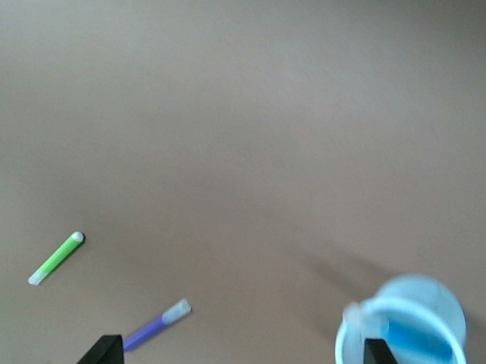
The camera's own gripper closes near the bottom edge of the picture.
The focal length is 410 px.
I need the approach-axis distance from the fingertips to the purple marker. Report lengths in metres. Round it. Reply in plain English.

Approximately 0.31 meters.

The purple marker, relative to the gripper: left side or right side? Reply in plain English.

Left, judging by the image.

